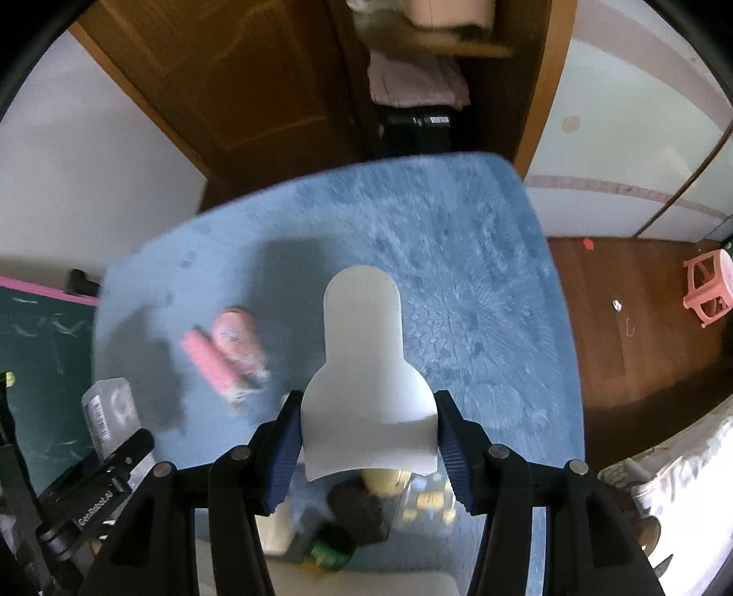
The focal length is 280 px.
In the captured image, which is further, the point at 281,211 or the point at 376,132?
the point at 376,132

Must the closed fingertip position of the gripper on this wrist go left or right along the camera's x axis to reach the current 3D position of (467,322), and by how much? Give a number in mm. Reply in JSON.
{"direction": "right", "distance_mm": 77}

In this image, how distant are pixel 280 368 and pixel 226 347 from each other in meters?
0.056

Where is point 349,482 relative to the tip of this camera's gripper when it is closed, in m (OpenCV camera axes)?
(-0.017, 0.086, 0.066)

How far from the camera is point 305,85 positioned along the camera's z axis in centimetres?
76.5

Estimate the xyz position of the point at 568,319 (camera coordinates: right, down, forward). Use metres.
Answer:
(0.172, -0.004, 0.202)

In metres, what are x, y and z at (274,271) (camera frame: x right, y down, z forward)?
(-0.093, -0.051, 0.261)

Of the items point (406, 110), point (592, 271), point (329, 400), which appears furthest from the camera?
point (592, 271)

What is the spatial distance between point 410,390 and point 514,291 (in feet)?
0.550

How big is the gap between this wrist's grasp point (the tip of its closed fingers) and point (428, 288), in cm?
13.0

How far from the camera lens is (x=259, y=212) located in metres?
0.283

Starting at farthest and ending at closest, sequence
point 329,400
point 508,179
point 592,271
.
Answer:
1. point 592,271
2. point 508,179
3. point 329,400

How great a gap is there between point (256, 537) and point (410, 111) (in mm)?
850

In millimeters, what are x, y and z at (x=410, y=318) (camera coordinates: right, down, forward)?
(33, -5, 228)

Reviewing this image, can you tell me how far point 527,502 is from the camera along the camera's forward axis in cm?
5.1

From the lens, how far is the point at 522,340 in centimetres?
20.7

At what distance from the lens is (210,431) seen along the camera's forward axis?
9.37 inches

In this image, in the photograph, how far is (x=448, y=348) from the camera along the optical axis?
21.7 cm

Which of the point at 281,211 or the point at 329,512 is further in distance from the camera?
the point at 281,211

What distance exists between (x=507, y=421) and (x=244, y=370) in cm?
22.6

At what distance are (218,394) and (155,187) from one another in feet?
3.695

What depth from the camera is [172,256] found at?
299 millimetres

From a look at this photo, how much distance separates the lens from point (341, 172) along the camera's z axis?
0.274m

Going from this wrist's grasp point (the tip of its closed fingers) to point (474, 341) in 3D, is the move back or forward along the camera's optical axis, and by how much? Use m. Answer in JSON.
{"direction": "forward", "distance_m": 0.085}

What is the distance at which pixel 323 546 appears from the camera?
0.547 feet

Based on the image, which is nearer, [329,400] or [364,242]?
[329,400]

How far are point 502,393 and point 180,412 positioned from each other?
318 millimetres
